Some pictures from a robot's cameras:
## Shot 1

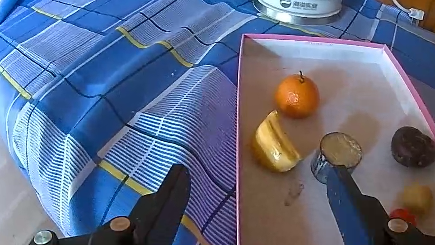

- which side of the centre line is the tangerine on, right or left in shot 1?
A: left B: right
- B
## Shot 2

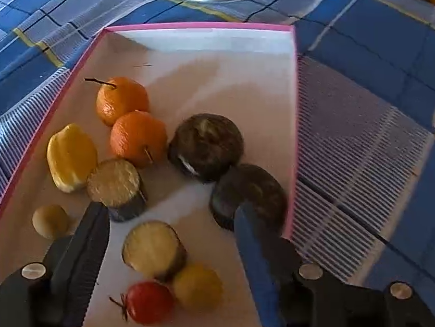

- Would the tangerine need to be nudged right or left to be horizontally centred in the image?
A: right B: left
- A
